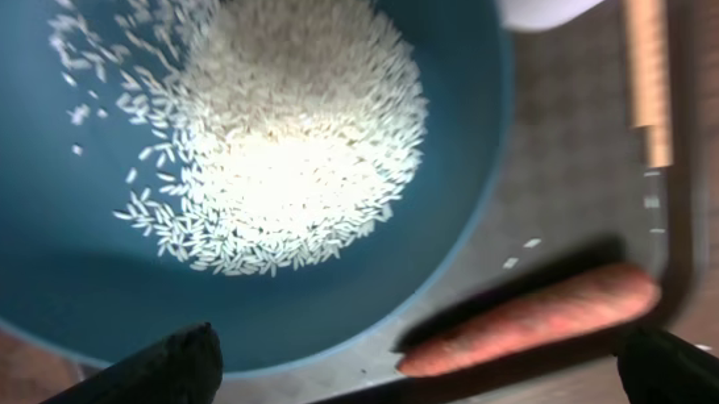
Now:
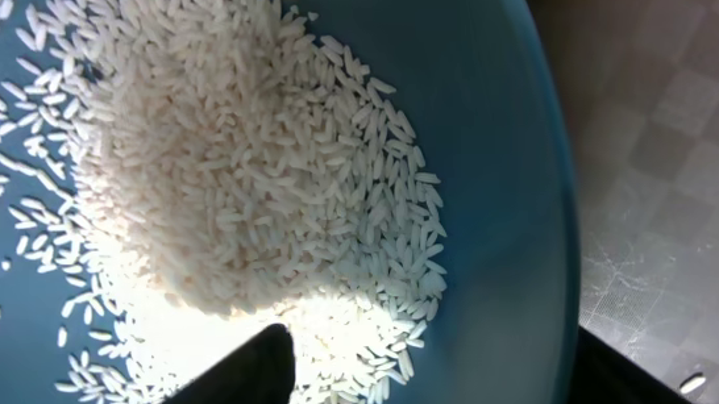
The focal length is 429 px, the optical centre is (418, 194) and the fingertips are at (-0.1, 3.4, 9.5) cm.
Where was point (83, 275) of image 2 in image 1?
[167, 129]
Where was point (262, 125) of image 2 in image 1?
[340, 52]
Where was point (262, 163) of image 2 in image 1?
[335, 73]
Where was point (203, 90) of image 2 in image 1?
[310, 25]
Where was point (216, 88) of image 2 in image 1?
[318, 26]
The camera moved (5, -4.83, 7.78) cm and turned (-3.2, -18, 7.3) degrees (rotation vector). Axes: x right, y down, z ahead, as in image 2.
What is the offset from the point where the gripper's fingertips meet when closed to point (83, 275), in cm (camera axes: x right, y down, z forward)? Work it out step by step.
Match in image 1: (167, 129)
Lens distortion: small
Corrected for the turn = (167, 129) rotated by (3.2, 18, -7.3) degrees = (316, 134)
Shift in x = 316 - 83 = 233 px
Pixels from centre = 316 - 418 = -102 px
Depth = (focal length * move right - pixels from centre * move ahead) / shift = (429 * 5 - (-102) * 7.78) / 233 = (2145 - (-793.56)) / 233 = 2938.56 / 233 = 12.6 cm
Right of the camera ≈ -10.0 cm
Down from the camera ≈ 2.4 cm
Offset = (right, down, depth) - fingertips = (-10.0, 2.4, 12.6) - (-0.1, 3.4, 9.5) = (-9.9, -1.0, 3.1) cm
If I closed now, would that point be between the fingertips? no
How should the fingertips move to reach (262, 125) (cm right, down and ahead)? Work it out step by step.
Match in image 1: (340, 52)
Lens distortion: small
Corrected for the turn = (340, 52) rotated by (3.2, 18, -7.3) degrees = (456, 30)
Shift in x = 456 - 262 = 194 px
Pixels from centre = 456 - 418 = 38 px
Depth = (focal length * move right - pixels from centre * move ahead) / shift = (429 * 5 - 38 * 7.78) / 194 = (2145 - 295.64) / 194 = 1849.36 / 194 = 9.5 cm
Right of the camera = (x - centre x) * depth / focal length = (262 - 418) * 9.5 / 429 = -3.5 cm
Down from the camera = (y - centre y) * depth / focal length = (125 - 194) * 9.5 / 429 = -1.5 cm
Offset = (right, down, depth) - fingertips = (-3.5, -1.5, 9.5) - (-0.1, 3.4, 9.5) = (-3.4, -4.9, 0.0) cm
If I closed now, would that point be between the fingertips? no
